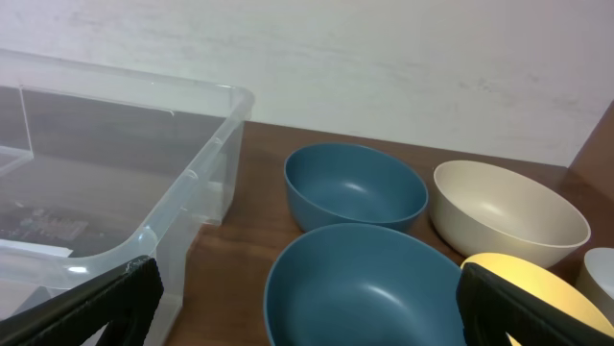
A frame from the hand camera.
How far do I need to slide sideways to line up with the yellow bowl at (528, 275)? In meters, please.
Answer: right 0.212 m
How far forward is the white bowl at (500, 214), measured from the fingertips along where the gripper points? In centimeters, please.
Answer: approximately 30.3 cm
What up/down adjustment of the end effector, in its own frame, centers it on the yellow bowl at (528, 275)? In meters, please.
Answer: down 0.140 m
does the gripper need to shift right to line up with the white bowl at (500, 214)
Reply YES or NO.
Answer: YES
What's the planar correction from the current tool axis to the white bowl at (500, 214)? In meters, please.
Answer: right 0.275 m / down 0.165 m
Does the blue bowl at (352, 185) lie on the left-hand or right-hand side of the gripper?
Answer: right
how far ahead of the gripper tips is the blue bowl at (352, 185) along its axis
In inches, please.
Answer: approximately 12.6 in
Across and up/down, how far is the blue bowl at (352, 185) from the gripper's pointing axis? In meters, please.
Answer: right 0.066 m / down 0.130 m
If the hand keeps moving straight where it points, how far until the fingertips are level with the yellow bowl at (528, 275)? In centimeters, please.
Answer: approximately 15.6 cm
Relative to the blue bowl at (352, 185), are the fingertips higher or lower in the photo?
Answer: lower
